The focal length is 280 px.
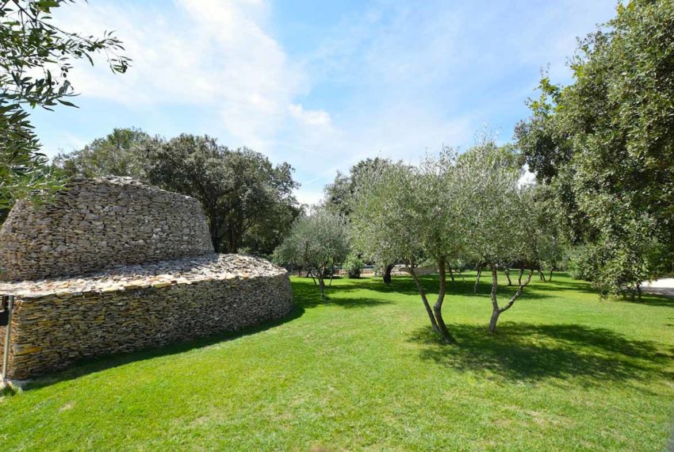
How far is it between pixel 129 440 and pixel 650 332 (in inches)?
768

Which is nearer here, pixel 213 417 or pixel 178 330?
pixel 213 417

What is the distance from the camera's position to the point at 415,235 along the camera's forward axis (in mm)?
9859

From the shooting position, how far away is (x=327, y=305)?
18984mm

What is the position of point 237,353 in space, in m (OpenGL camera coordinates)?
(-3.44, -4.40, -9.79)

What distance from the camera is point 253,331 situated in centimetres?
1248

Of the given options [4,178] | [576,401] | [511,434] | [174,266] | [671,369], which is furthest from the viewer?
[174,266]

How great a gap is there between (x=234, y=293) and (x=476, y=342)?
10339mm

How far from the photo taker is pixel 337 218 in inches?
941

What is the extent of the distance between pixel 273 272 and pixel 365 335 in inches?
257

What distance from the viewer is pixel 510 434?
5418 millimetres

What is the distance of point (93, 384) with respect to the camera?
291 inches

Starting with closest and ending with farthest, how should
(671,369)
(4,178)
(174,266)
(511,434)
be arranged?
1. (4,178)
2. (511,434)
3. (671,369)
4. (174,266)

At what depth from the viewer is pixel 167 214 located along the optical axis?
14.1 m

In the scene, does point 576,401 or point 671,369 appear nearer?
point 576,401

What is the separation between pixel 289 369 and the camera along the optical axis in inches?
332

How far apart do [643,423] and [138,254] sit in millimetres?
16889

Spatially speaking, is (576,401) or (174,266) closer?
(576,401)

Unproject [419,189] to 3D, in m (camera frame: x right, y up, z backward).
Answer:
(2.86, 1.25, -9.77)

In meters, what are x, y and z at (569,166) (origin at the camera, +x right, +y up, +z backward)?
(8.40, 2.16, -10.21)

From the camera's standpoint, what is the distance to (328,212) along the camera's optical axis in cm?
2488

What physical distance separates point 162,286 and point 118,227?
4.22 m

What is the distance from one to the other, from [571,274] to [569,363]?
3740 cm
